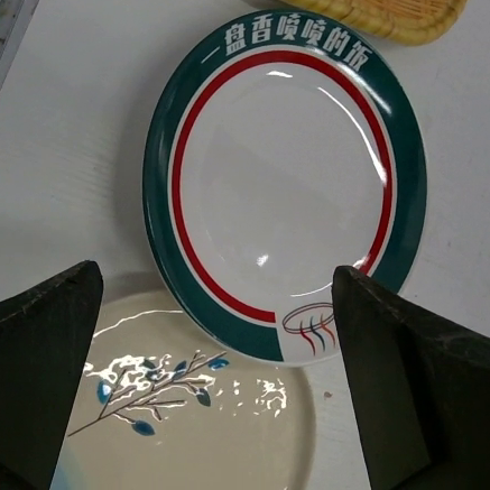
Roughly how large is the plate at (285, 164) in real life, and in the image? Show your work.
True size: about 19.3 cm
Edges: (284, 10), (284, 362)
Size in the image = 362 - 10 = 352 px
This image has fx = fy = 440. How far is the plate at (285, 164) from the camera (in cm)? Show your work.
Depth = focal length * true size / size in the image = 440 * 19.3 / 352 = 24.1 cm
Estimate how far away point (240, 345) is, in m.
0.232
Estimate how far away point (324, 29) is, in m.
0.253
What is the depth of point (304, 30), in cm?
24.8
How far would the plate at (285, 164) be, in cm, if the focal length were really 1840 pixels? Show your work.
Depth = focal length * true size / size in the image = 1840 * 19.3 / 352 = 100.9 cm
